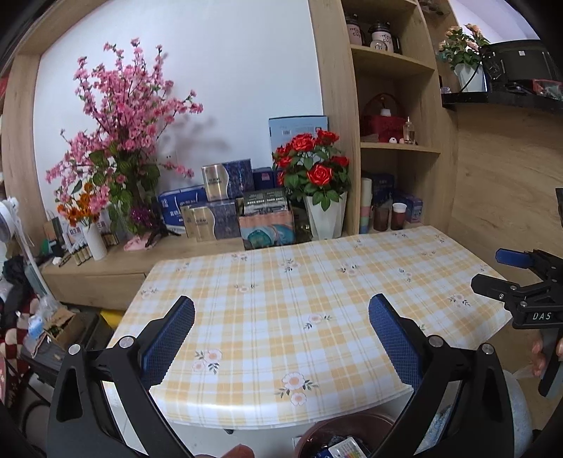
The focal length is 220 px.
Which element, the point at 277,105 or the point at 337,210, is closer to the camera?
the point at 337,210

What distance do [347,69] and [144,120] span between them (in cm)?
80.1

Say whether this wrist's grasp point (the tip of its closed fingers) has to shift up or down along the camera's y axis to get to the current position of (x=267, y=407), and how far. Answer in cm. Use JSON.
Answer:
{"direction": "down", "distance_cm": 25.4}

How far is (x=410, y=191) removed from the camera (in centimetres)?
96.4

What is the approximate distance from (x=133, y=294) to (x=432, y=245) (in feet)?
4.255

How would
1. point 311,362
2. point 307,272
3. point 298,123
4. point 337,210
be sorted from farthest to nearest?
point 298,123 → point 337,210 → point 307,272 → point 311,362

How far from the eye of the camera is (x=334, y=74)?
68.3cm

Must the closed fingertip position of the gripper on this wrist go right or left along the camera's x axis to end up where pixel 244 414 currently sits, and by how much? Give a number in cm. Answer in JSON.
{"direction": "left", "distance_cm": 6.0}

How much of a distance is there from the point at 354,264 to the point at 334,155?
0.428 meters

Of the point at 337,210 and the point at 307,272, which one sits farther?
the point at 337,210

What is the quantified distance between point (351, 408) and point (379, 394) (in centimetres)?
5.5

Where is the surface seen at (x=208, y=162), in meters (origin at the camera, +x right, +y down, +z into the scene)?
(-0.357, -0.362, 1.007)

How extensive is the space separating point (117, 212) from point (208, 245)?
0.555 m

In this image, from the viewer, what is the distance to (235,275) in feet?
2.115

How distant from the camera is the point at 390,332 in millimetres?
84

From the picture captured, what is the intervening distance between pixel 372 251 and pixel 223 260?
20.18 inches

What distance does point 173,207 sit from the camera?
3.218 ft

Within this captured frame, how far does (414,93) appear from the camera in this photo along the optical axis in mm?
715

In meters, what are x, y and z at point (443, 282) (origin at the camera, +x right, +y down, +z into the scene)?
(0.475, 0.140, 0.488)

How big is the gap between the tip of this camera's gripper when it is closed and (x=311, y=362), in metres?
0.313

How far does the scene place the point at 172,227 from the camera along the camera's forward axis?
3.364ft

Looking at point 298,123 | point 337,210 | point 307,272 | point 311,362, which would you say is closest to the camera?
point 311,362

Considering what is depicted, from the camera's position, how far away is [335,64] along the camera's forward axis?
2.090 feet

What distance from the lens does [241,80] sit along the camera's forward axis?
2.779 feet

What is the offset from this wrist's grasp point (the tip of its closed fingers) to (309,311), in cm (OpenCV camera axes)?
(7.0, 14.6, 35.4)

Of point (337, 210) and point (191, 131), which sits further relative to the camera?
point (191, 131)

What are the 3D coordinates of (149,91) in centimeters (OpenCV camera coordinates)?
(-64.2, -70.0, 74.8)
